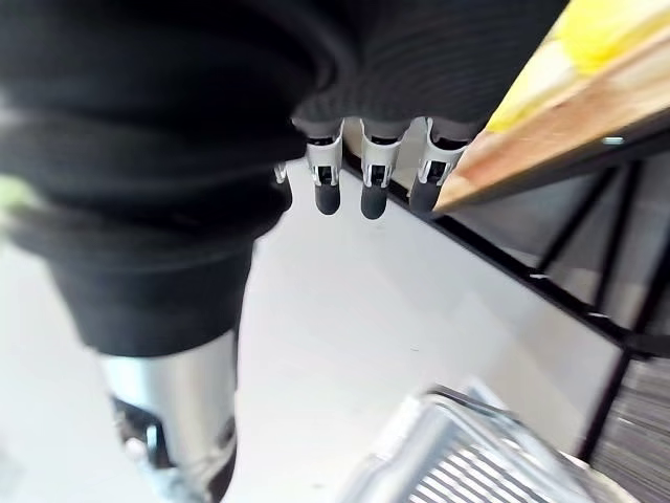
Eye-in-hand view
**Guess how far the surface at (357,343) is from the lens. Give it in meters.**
0.607 m.

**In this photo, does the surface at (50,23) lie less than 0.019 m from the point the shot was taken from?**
No

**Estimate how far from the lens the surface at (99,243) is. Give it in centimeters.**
Somewhere near 5.6 cm.

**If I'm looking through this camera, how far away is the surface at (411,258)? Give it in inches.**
Roughly 25.3 in from the viewpoint.

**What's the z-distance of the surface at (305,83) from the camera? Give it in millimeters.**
About 63 mm from the camera.

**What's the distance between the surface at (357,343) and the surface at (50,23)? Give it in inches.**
Somewhere around 23.8 in.

